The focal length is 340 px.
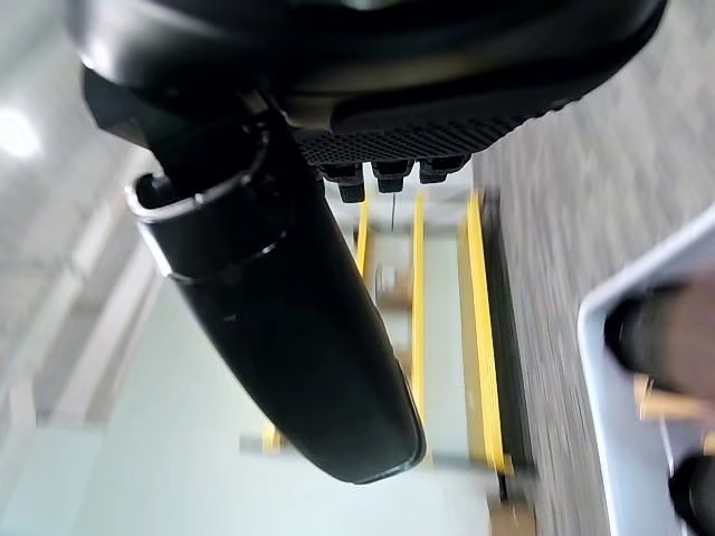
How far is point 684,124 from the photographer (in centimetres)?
86.3

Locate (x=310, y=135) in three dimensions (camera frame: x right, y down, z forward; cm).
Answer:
(-1.0, -3.4, 7.7)

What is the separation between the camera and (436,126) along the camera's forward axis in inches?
2.83

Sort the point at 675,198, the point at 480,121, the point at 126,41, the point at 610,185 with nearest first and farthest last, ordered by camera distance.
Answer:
the point at 126,41 → the point at 480,121 → the point at 675,198 → the point at 610,185

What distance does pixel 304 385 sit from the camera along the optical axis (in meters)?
0.07

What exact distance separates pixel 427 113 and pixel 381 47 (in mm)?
16

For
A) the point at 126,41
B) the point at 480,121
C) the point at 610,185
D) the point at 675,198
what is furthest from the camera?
the point at 610,185

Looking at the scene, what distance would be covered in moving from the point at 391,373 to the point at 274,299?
3.7 cm

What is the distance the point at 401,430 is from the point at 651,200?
1.27 metres

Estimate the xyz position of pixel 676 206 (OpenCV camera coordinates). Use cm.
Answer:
(87.6, -20.3, 88.4)

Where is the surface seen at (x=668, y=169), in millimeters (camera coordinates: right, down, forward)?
(880, -312, 910)

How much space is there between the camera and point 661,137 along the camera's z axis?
36.74 inches

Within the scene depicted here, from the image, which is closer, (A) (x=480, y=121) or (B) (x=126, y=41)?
(B) (x=126, y=41)

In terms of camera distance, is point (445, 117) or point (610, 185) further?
point (610, 185)

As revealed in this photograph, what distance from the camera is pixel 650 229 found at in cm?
96.9

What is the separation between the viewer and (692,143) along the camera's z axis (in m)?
0.84

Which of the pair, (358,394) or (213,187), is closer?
(213,187)

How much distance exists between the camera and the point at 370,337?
0.07 meters

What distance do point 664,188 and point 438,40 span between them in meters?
1.26

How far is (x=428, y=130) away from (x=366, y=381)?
5.8cm

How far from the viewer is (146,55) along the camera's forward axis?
0.05 metres

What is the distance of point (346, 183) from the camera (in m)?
0.16
